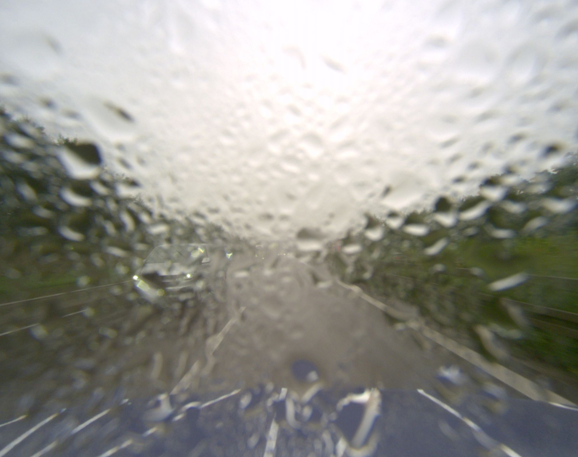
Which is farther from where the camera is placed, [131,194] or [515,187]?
[515,187]

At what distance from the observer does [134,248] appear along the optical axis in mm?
32422

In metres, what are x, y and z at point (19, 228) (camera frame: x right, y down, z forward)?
(-21.79, 0.09, 21.20)

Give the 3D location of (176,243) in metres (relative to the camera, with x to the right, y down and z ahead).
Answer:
(-20.77, 2.91, 48.32)

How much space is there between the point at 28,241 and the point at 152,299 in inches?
781

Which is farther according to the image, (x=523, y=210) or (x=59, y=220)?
(x=523, y=210)

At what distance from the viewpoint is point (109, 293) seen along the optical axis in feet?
38.0

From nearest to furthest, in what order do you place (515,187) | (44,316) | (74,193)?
(44,316)
(74,193)
(515,187)

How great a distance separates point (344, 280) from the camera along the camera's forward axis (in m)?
14.0

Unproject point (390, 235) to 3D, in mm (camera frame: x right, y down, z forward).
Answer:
(28654, 2529, 76342)

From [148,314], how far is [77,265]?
770 inches

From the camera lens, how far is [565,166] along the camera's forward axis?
2946 centimetres

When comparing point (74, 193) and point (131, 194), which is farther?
point (131, 194)

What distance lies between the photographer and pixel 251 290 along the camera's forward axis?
11436 millimetres

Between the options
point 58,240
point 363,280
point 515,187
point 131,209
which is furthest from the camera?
point 515,187

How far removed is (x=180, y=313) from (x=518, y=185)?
149 ft

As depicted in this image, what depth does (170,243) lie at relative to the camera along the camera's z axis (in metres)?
41.5

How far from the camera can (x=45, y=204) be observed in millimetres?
20408

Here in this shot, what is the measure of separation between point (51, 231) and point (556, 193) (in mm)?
53459

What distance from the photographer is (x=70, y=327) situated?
6.06m

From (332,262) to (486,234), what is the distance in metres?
30.3

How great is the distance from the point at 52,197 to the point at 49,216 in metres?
1.57

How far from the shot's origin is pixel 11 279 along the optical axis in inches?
607
